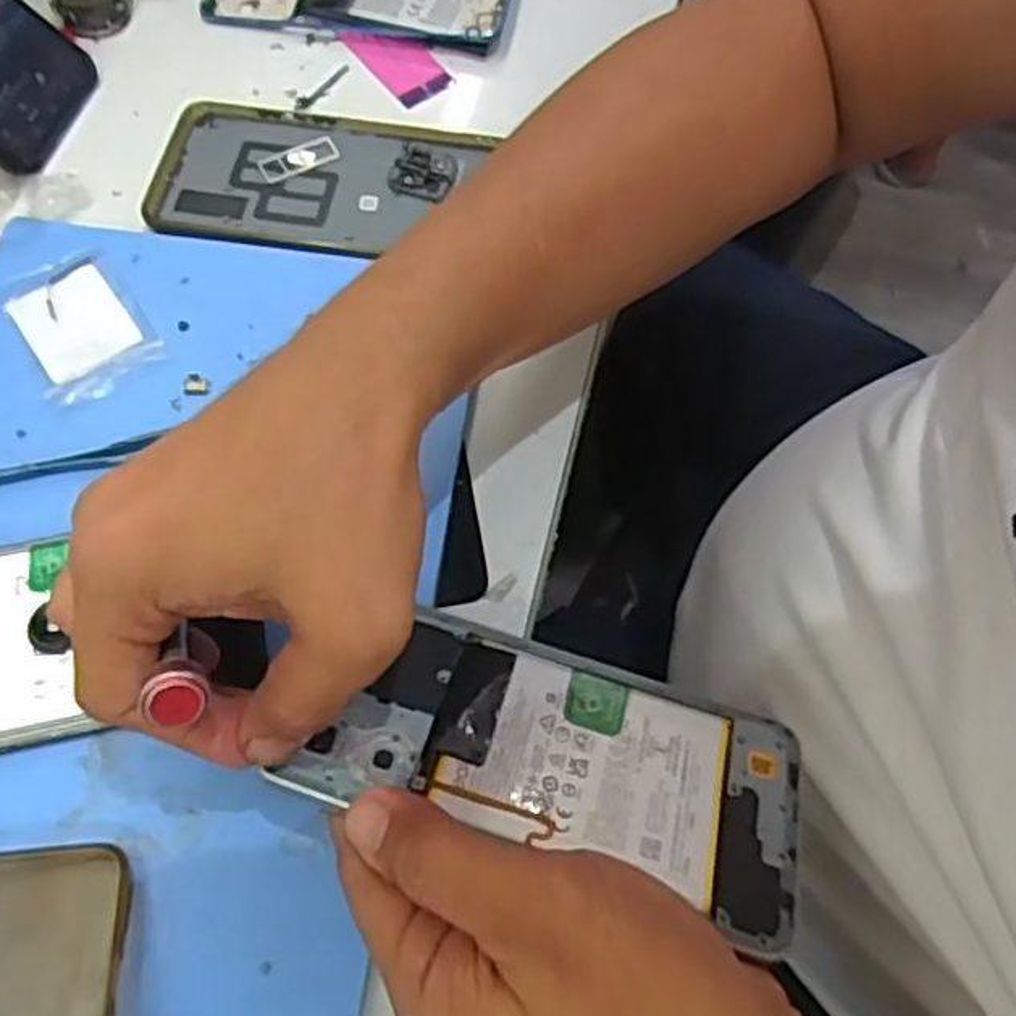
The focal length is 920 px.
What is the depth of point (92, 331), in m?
0.390
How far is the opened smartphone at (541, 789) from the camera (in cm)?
28.9
